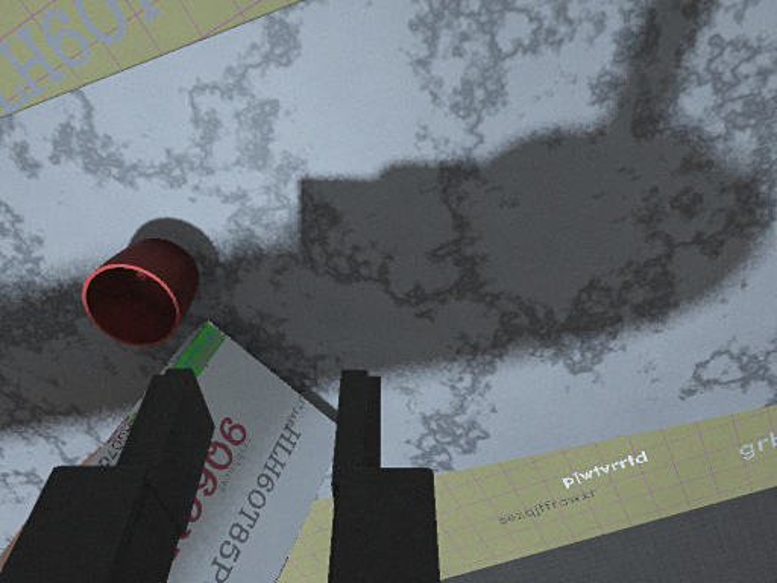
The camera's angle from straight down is 29°.
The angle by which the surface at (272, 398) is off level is 66°.
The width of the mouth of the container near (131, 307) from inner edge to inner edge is 0.03 m.
